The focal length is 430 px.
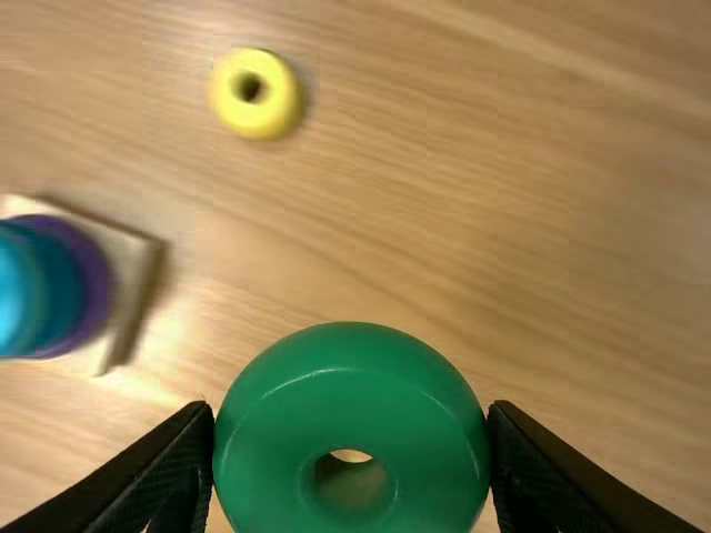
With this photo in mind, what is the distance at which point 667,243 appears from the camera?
0.257 m

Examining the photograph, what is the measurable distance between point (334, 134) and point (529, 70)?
0.121m

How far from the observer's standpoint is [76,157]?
0.258m

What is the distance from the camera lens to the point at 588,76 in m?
0.252

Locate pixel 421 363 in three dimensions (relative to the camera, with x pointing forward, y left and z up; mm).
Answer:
(82, -14, -18)

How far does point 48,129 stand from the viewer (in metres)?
0.257

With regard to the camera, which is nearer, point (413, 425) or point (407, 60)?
point (413, 425)

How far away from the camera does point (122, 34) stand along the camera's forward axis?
9.99 inches

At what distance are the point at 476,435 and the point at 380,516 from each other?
0.025 m

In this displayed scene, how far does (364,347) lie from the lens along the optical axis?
0.270ft

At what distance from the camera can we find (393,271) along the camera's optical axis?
259 millimetres

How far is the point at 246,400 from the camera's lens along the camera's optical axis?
0.272 feet

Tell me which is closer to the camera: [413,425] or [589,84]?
[413,425]

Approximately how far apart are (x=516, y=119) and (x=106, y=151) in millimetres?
246

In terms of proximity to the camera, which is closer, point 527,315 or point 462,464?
point 462,464

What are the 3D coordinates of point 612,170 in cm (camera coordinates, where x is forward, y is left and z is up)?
(25.5, -15.8, 5.9)

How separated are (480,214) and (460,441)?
19.7 cm
